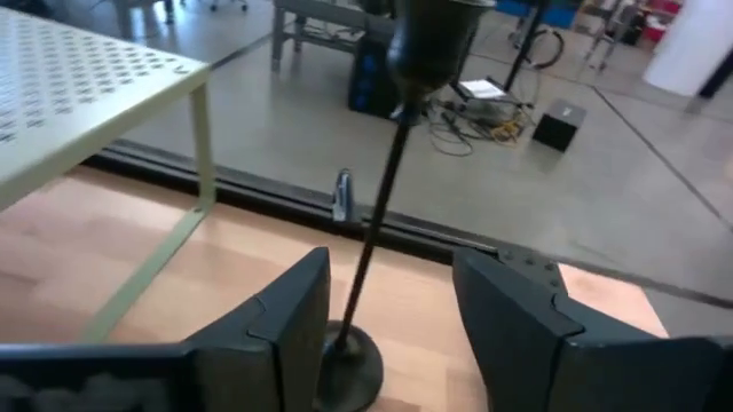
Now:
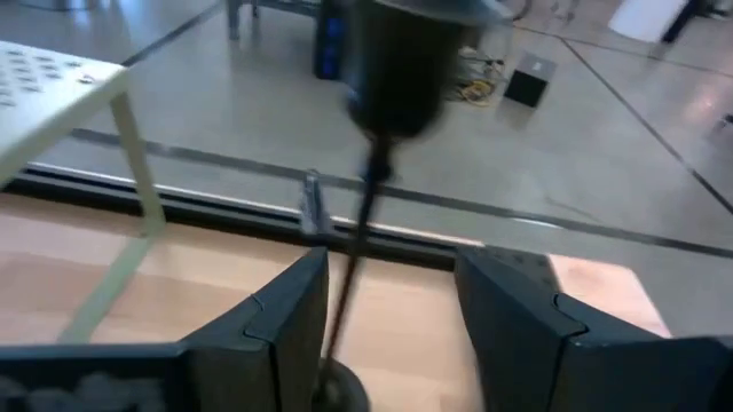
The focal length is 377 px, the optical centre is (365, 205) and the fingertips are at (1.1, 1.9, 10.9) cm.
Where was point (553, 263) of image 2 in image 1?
[560, 271]
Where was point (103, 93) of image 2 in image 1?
[189, 83]
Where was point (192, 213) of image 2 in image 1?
[240, 196]
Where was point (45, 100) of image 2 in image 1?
[151, 81]
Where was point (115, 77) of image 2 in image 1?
[199, 70]
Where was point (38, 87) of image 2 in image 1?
[148, 72]
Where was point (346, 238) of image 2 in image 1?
[366, 227]
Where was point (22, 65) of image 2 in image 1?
[135, 58]
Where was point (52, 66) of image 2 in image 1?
[156, 59]
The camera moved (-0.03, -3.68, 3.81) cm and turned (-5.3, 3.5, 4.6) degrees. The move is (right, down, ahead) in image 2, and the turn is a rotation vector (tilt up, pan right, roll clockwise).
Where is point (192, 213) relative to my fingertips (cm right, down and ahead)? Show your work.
Same point in image 1: (240, 196)
Lens distortion: small
With the camera's turn undone = (240, 196) rotated by (5.3, -3.5, -4.6) degrees = (211, 172)
Disparity in y = 172 - 213 = -41 px
Pixels from centre = 172 - 205 = -33 px
Depth = (focal length * move down - pixels from centre * move ahead) / disparity = (377 * (-3.68) - (-33) * 3.81) / (-41) = (-1387.36 - (-125.73)) / (-41) = -1261.63 / (-41) = 30.8 cm
Right of the camera = (x - centre x) * depth / focal length = (192 - 365) * 30.8 / 377 = -14.1 cm
Down from the camera = (y - centre y) * depth / focal length = (213 - 205) * 30.8 / 377 = 0.7 cm
From the fingertips = (right, down, depth) - fingertips = (-14.1, 0.7, 30.8) - (1.1, 1.9, 10.9) = (-15.2, -1.2, 19.9) cm
Between the fingers? no
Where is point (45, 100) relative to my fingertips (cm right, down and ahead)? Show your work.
Same point in image 1: (151, 81)
Lens distortion: small
With the camera's turn undone = (151, 81) rotated by (5.3, -3.5, -4.6) degrees = (100, 55)
Disparity in x = 100 - 45 = 55 px
Pixels from centre = 100 - 365 = -265 px
Depth = (focal length * move right - pixels from centre * move ahead) / disparity = (377 * (-0.03) - (-265) * 3.81) / 55 = (-11.31 - (-1009.65)) / 55 = 998.34 / 55 = 18.2 cm
Right of the camera ≈ -15.7 cm
Down from the camera ≈ -5.2 cm
From the fingertips = (right, down, depth) - fingertips = (-15.7, -5.2, 18.2) - (1.1, 1.9, 10.9) = (-16.8, -7.1, 7.3) cm
Between the fingers? no
